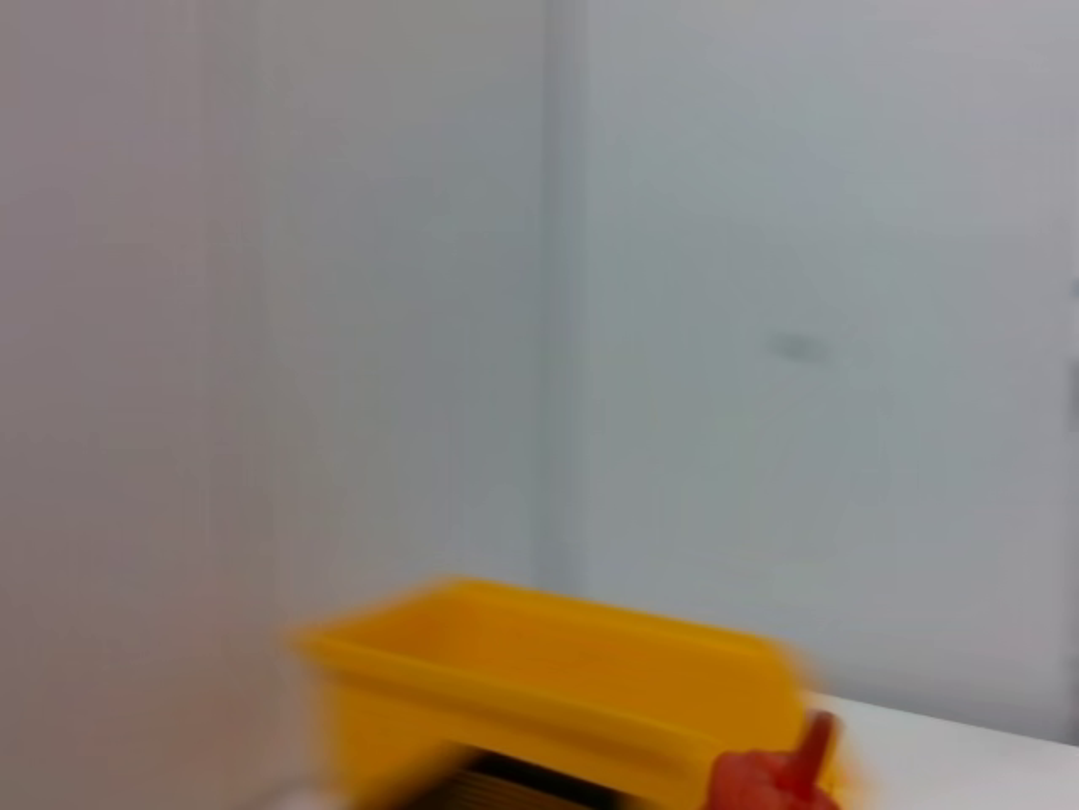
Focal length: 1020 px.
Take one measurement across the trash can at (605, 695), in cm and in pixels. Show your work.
Real span ≈ 22.1 cm
Endpoints: (324, 695), (805, 695)
Span in pixels = 805 - 324 = 481 px
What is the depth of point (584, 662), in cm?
52.6
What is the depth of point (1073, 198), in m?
0.73
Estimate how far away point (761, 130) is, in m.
0.79
